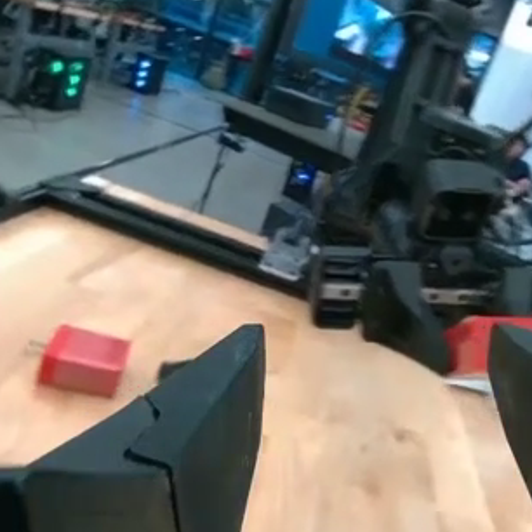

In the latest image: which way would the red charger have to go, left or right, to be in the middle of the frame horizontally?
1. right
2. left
1
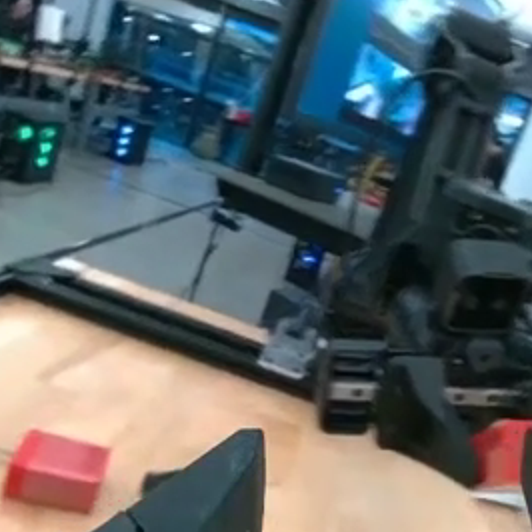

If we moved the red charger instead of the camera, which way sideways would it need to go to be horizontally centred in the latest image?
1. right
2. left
1
